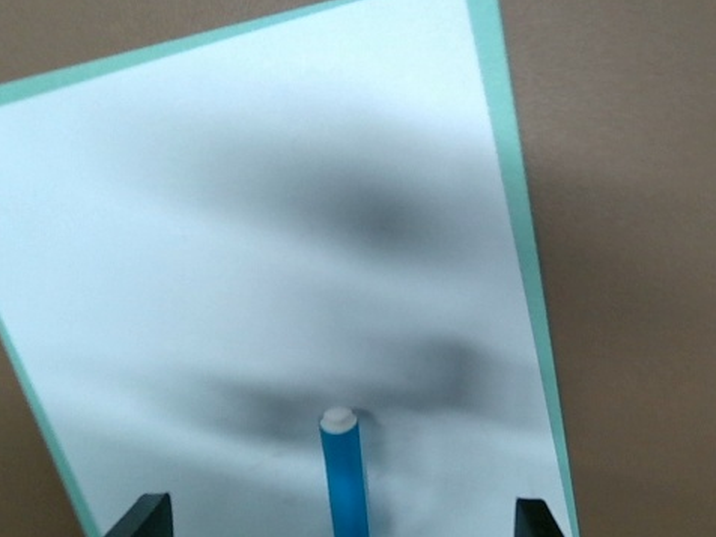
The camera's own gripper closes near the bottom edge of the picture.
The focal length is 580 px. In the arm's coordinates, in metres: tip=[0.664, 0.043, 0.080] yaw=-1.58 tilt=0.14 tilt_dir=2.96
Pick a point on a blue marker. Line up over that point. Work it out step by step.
Blue marker: pixel (339, 424)
Where the gripper would land: (364, 394)
Error right in the image ≈ -0.010 m
Error up in the image ≈ -0.010 m
Image right, in the arm's axes = (cos(yaw), sin(yaw)) = (cos(-1.58), sin(-1.58)) = (-0.009, -1.000)
Image up, in the arm's axes = (-sin(yaw), cos(yaw)) = (1.000, -0.009)
Move = error right × image right + error up × image up = -0.010 × (-0.009, -1.000) + (-0.010) × (1.000, -0.009) = (-0.010, 0.010) m
New position = tip + move = (0.664, 0.043) + (-0.010, 0.010) = (0.654, 0.053) m
Length of the move = √((-0.010)² + 0.010²) = 0.014 m
Lined up before moving (within 0.02 m)? 0.014 < 0.02, so yes
